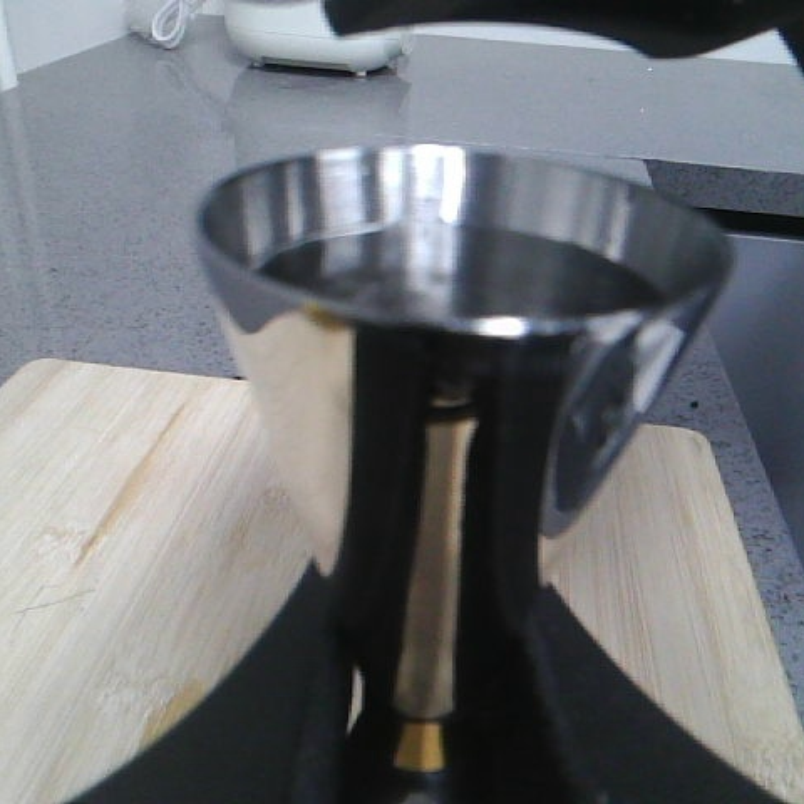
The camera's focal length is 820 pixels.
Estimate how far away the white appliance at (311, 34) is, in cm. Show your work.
Physical size ≈ 20.6 cm
Edge pixels: (226, 26), (408, 44)
Apparent size = sqrt((408 - 226)^2 + (44 - 26)^2) = 183 px
Depth = focal length * physical size / apparent size = 820 * 20.6 / 183 = 92.3 cm
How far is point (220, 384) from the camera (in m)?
0.339
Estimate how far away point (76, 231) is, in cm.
51.3
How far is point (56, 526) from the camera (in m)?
0.262
